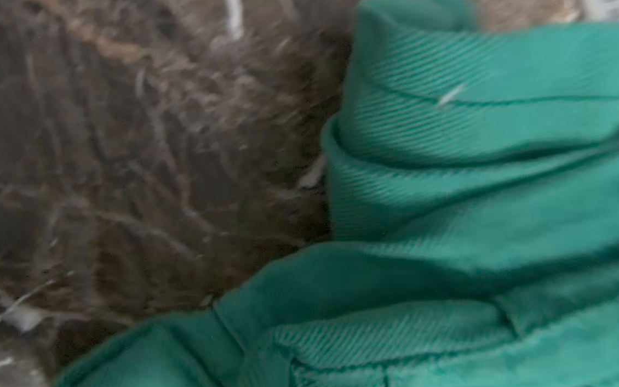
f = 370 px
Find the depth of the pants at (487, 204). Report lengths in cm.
12.0cm
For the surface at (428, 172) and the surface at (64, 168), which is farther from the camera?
The surface at (428, 172)
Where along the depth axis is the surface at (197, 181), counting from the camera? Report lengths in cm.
12.0cm
